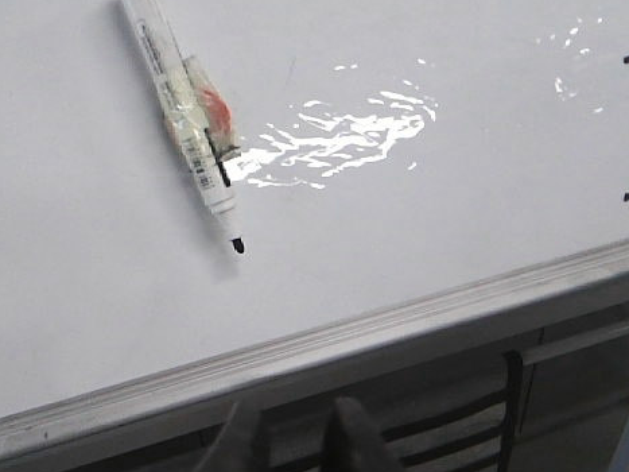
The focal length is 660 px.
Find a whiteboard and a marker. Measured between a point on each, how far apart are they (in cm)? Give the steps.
Whiteboard: at (450, 128), depth ≈ 33.8 cm
Marker: at (186, 119), depth ≈ 28.9 cm
Difference across the image ≈ 12.6 cm
Depth difference = 33.8 - 28.9 = 4.9 cm
Distance = sqrt(difference across the image^2 + depth difference^2) = sqrt(12.6^2 + 4.9^2) = 13.5 cm
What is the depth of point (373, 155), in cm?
33.2
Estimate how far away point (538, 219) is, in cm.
35.2
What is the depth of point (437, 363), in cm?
43.7
